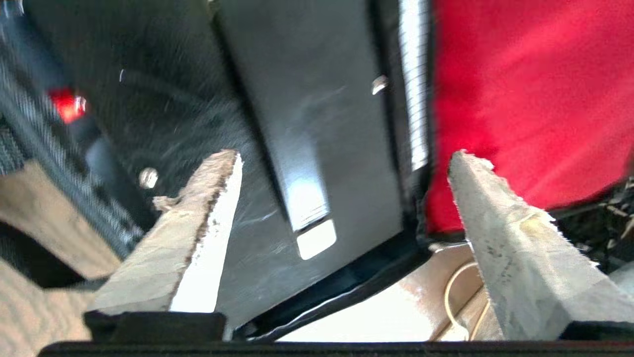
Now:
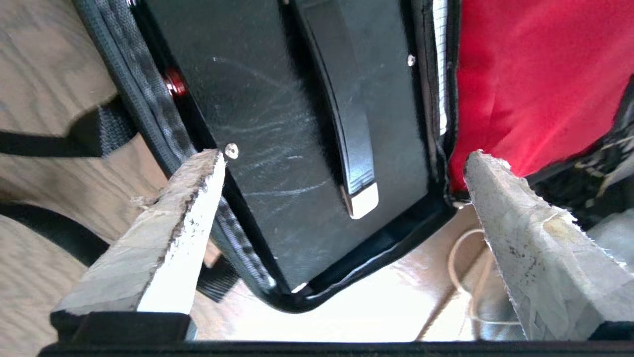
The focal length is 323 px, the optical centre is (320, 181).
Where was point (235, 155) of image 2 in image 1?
[152, 183]
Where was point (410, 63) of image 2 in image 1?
[378, 88]
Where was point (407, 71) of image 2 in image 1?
[374, 97]
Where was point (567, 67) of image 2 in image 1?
[570, 103]
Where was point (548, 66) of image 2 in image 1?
[546, 100]
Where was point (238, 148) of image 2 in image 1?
[157, 175]
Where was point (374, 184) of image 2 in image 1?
[329, 220]
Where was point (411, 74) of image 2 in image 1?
[380, 100]
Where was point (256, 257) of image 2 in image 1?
hidden
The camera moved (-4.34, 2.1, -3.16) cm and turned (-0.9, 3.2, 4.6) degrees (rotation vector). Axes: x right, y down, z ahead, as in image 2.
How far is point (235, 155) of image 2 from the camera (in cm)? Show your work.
In image 1: (152, 183)
Lens distortion: small
Corrected for the turn = (152, 183) rotated by (0.9, -3.2, -4.6) degrees = (129, 193)
Shift in x = 129 - 235 = -106 px
Pixels from centre = 129 - 320 = -191 px
Depth = (focal length * move right - pixels from centre * move ahead) / shift = (323 * (-4.34) - (-191) * (-3.16)) / (-106) = (-1401.82 - 603.56) / (-106) = -2005.38 / (-106) = 18.9 cm
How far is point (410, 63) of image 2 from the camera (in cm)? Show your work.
In image 1: (378, 88)
Lens distortion: small
Corrected for the turn = (378, 88) rotated by (0.9, -3.2, -4.6) degrees = (352, 80)
Shift in x = 352 - 410 = -58 px
Pixels from centre = 352 - 320 = 32 px
Depth = (focal length * move right - pixels from centre * move ahead) / shift = (323 * (-4.34) - 32 * (-3.16)) / (-58) = (-1401.82 - (-101.12)) / (-58) = -1300.7 / (-58) = 22.4 cm
